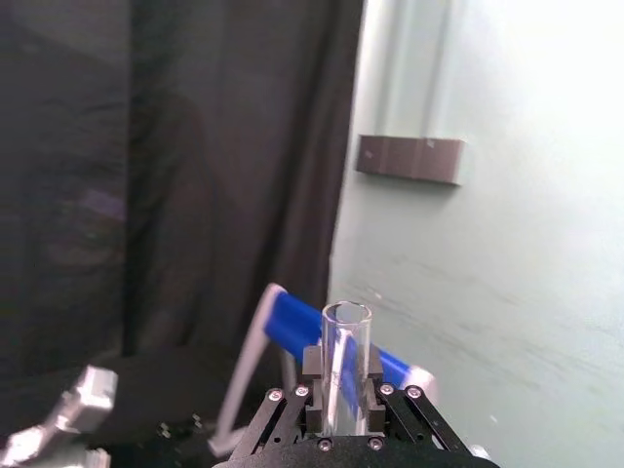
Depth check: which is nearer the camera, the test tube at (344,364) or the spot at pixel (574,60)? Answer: the test tube at (344,364)
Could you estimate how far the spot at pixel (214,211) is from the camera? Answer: about 863 millimetres
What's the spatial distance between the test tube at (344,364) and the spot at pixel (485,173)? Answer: about 704 millimetres
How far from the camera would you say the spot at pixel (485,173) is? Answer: about 738 millimetres
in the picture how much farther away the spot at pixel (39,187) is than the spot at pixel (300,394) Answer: about 513 millimetres
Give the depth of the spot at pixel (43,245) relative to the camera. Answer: about 676 millimetres
